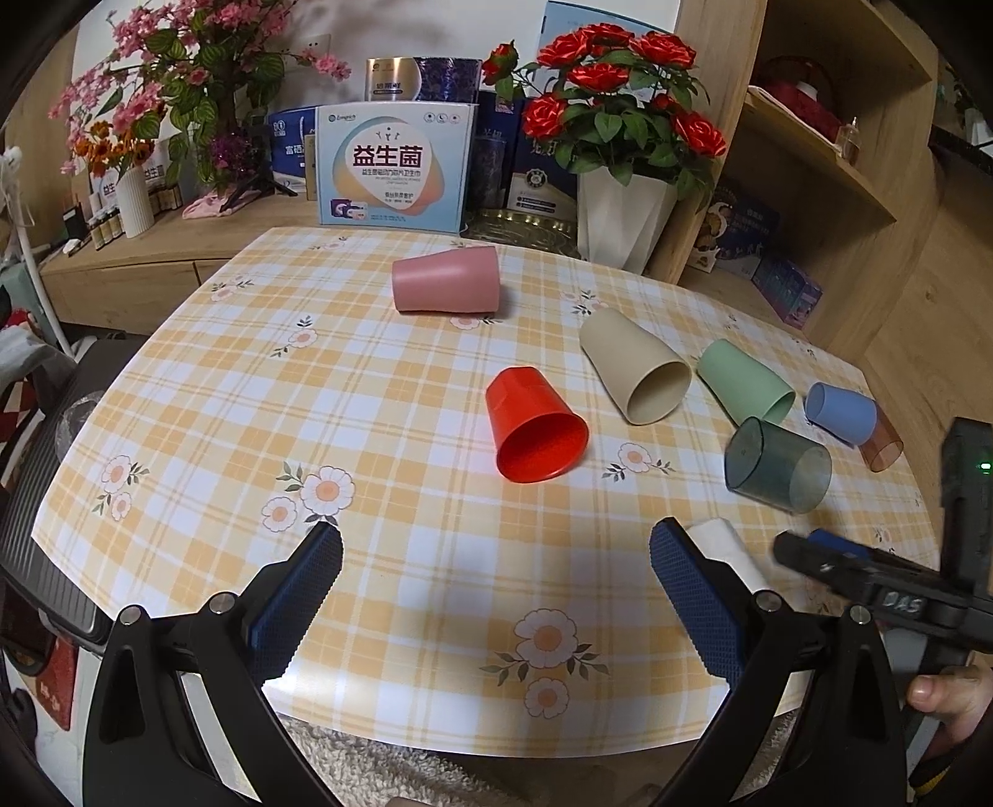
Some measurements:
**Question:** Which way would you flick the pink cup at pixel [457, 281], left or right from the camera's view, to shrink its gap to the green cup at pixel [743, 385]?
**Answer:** Right.

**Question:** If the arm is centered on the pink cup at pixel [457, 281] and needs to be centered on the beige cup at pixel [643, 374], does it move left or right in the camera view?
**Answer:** Right.

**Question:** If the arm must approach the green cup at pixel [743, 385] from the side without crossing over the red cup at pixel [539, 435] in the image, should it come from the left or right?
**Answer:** Right.

